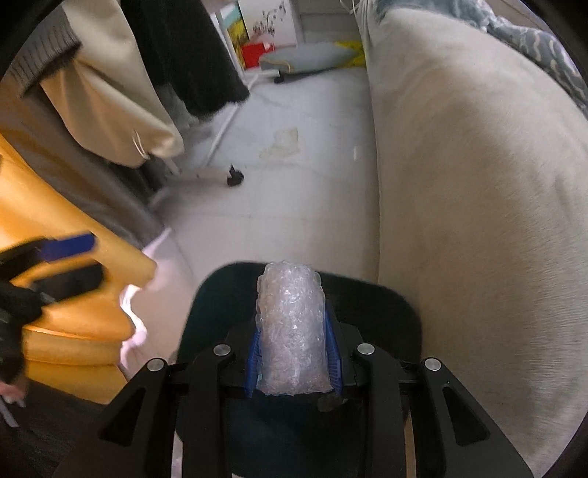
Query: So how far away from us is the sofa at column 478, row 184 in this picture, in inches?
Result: Looks like 4.3 inches.
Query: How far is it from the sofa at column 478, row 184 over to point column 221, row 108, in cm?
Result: I get 39.9 centimeters.
